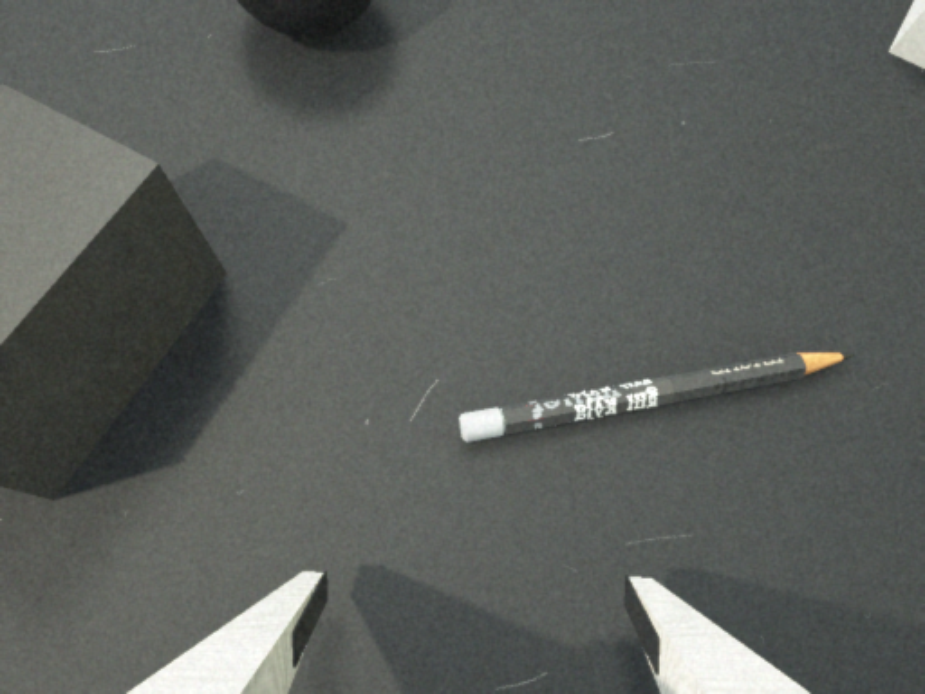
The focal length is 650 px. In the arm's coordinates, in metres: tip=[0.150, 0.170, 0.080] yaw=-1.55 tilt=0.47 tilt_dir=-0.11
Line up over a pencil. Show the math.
Pencil: pixel (640, 394)
Where the gripper would land: (470, 588)
Gap right in the picture ≈ 0.048 m
Gap up in the picture ≈ 0.054 m
Picture right, in the arm's axes = (cos(yaw), sin(yaw)) = (cos(-1.55), sin(-1.55)) = (0.021, -1.000)
Picture up, in the arm's axes = (-sin(yaw), cos(yaw)) = (1.000, 0.021)
Move = gap right × picture right + gap up × picture up = 0.048 × (0.021, -1.000) + 0.054 × (1.000, 0.021) = (0.055, -0.047) m
Target = tip + move = (0.150, 0.170) + (0.055, -0.047) = (0.205, 0.123) m
Length of the move = √(0.055² + (-0.047)²) = 0.072 m
Lined up to begin with (within 0.02 m)? 0.072 ≥ 0.02, so no
